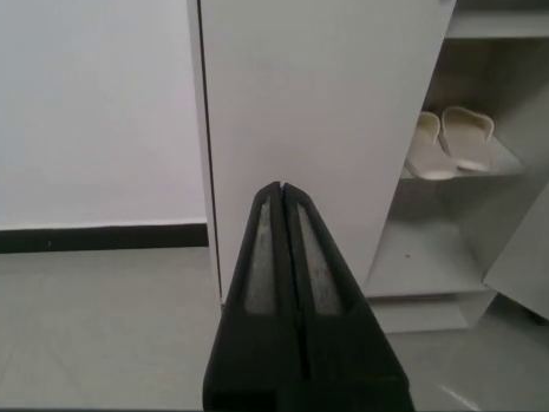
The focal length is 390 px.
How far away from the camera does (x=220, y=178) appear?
0.542m

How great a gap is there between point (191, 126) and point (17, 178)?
0.438 m

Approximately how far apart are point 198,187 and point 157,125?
0.178m

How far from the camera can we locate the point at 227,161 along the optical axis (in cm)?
52.6

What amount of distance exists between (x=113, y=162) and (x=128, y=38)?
0.931 feet

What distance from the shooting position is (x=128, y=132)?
2.698 ft

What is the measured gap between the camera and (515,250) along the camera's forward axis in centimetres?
74.1

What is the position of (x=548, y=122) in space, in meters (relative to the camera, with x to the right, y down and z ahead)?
(0.457, -0.140, 0.673)

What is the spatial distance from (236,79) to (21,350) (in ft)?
2.598

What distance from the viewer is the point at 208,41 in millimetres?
420

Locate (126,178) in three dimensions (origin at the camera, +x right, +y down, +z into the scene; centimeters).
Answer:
(-35.2, -6.5, 89.7)

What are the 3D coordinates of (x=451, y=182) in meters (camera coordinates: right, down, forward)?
(0.429, -0.057, 0.968)

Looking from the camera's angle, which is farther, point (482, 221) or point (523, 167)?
point (482, 221)

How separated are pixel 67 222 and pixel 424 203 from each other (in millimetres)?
910

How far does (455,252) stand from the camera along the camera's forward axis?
89.0cm

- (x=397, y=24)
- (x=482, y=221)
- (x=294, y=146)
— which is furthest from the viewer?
(x=482, y=221)

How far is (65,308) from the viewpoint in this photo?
896 mm

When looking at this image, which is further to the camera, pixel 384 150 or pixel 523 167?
pixel 523 167

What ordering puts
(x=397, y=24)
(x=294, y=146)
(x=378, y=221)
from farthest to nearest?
(x=378, y=221), (x=294, y=146), (x=397, y=24)

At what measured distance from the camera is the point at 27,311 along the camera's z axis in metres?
0.885

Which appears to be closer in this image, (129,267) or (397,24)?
(397,24)

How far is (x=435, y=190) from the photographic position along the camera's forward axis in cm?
102.0

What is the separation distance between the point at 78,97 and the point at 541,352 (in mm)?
1153
